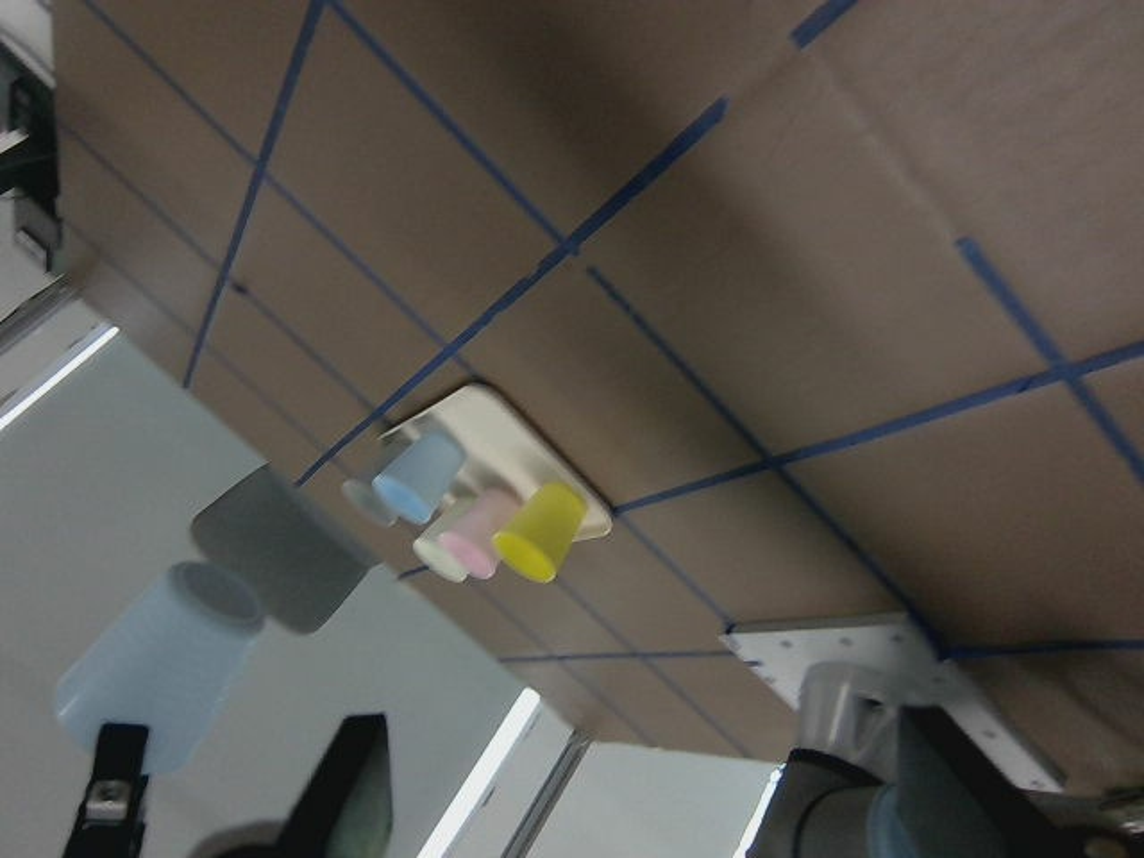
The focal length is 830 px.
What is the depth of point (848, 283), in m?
0.508
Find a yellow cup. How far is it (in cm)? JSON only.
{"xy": [533, 544], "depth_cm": 84.2}
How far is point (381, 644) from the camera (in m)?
2.499
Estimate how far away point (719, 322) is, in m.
0.591
